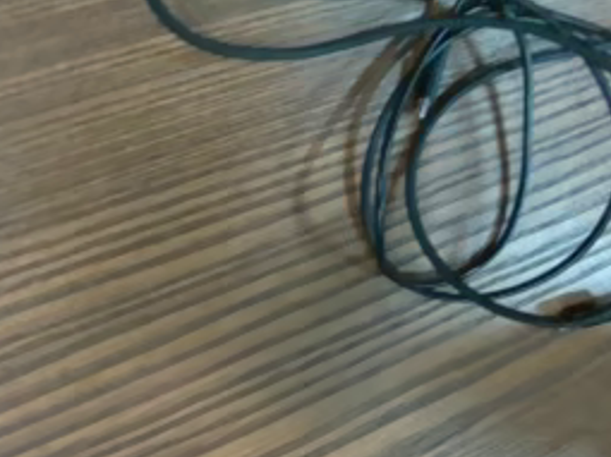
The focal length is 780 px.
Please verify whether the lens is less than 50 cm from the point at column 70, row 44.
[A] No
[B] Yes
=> [B] Yes
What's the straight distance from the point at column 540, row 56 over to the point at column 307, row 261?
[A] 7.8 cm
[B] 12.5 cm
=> [B] 12.5 cm
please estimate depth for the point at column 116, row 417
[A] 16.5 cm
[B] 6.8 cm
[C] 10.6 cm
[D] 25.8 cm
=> [D] 25.8 cm
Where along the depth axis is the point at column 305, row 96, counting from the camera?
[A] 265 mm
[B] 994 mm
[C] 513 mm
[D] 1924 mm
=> [A] 265 mm
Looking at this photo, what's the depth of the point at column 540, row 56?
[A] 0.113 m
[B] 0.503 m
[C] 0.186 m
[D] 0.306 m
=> [D] 0.306 m
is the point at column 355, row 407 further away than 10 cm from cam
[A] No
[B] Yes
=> [B] Yes
